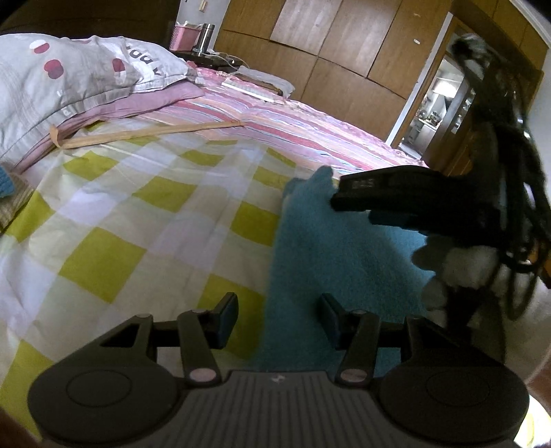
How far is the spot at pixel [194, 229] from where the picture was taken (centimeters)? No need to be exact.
22 cm

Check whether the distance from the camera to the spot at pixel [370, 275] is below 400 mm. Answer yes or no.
yes

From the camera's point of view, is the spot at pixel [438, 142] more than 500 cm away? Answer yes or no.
no

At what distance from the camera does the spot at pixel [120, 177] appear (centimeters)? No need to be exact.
24 cm

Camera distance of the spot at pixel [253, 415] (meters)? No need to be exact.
0.05 m

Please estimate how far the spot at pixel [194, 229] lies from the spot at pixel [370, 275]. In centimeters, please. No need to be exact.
15 cm

